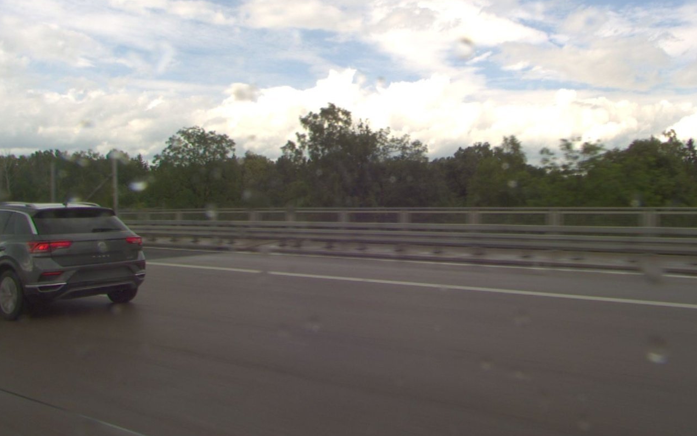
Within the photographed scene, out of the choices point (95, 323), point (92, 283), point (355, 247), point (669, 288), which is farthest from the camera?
point (355, 247)

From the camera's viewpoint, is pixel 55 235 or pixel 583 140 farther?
pixel 583 140

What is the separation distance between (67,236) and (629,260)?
12.4m

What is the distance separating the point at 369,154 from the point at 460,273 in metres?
50.1

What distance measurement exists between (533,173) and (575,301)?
148 ft

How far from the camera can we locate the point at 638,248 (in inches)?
498

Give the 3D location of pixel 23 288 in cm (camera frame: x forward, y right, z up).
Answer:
(716, -414, -85)

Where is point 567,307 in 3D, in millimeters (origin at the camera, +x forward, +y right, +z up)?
(7899, 3270, -1283)

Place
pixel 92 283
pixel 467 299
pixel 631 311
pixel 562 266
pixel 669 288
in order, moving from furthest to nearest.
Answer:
pixel 562 266, pixel 669 288, pixel 467 299, pixel 631 311, pixel 92 283

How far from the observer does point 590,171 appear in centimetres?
3766

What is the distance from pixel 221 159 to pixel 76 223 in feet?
230

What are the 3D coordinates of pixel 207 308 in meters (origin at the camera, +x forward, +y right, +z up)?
(7.96, -2.04, -1.26)

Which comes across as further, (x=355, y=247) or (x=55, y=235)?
(x=355, y=247)

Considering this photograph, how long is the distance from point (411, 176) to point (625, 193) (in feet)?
110

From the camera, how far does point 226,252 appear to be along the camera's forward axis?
1799 cm

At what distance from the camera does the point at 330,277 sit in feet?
37.7

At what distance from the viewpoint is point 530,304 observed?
8.15 meters

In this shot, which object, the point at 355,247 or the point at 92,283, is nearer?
the point at 92,283

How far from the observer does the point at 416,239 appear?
1607 cm

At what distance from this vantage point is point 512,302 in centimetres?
845

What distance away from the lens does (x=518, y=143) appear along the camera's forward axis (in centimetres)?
5470

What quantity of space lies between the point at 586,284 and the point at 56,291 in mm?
8984

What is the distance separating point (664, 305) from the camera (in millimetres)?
8080
